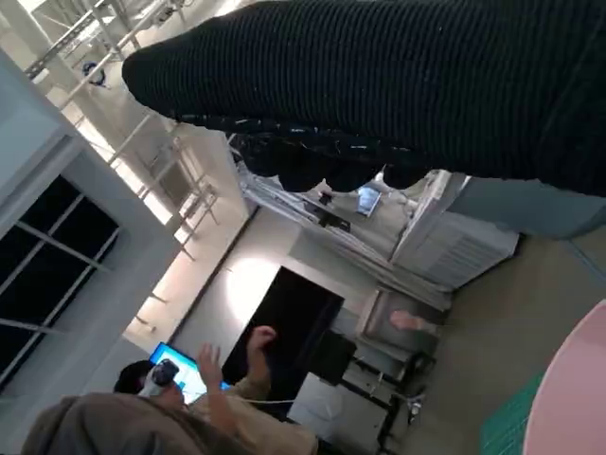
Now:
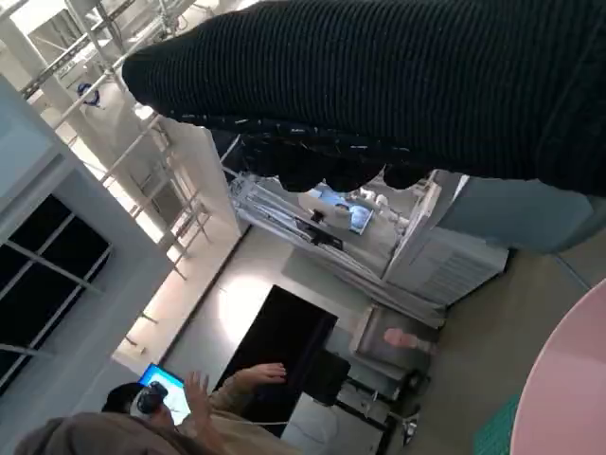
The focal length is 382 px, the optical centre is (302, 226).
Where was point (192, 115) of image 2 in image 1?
on the gripper
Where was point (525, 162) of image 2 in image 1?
on the gripper
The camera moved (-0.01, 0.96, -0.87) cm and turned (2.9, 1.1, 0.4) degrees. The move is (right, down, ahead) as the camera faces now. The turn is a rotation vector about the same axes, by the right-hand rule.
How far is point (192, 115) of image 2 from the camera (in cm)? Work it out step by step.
Match in image 1: it moves with the camera, so can't triangulate
Depth by eye ≈ 8.7 cm
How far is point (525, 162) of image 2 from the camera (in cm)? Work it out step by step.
Match in image 1: it moves with the camera, so can't triangulate
Depth by eye ≈ 6.5 cm
